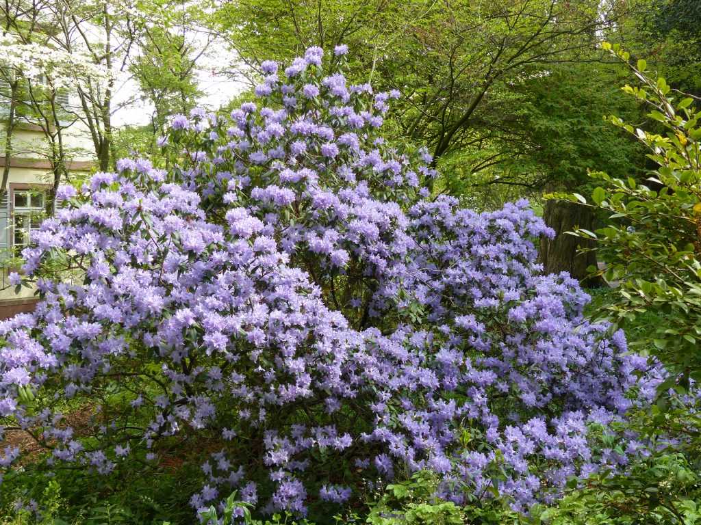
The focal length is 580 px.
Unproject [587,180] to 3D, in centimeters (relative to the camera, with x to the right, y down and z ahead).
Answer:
(440, -152, 1073)

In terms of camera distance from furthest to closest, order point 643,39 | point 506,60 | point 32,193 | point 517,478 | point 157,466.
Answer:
point 32,193 > point 643,39 > point 506,60 > point 157,466 > point 517,478

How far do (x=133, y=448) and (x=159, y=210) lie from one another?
157 centimetres

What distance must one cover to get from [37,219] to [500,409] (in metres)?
10.9

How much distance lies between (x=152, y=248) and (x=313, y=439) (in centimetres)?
143

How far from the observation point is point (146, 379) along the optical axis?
4.02m

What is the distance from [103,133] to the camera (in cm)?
1360

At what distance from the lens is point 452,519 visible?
262 centimetres

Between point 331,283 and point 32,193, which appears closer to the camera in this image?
point 331,283

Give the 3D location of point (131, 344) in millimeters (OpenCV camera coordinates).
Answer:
(-1251, 468, 3312)

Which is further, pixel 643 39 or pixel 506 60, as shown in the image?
pixel 643 39

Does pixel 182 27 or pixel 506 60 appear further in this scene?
pixel 182 27

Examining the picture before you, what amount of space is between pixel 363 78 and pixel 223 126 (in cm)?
460

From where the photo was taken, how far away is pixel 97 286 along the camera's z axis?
315 cm

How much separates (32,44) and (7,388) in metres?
9.67

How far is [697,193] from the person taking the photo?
2406 mm

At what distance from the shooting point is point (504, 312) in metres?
3.83

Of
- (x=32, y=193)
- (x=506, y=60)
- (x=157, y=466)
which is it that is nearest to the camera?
(x=157, y=466)

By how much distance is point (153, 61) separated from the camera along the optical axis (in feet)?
48.0

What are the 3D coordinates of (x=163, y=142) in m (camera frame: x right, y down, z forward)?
(-1.42, -0.91, 4.39)

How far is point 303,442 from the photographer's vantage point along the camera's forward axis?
3.27 m

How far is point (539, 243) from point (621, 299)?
251 centimetres

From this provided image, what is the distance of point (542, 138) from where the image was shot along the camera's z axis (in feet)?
36.1
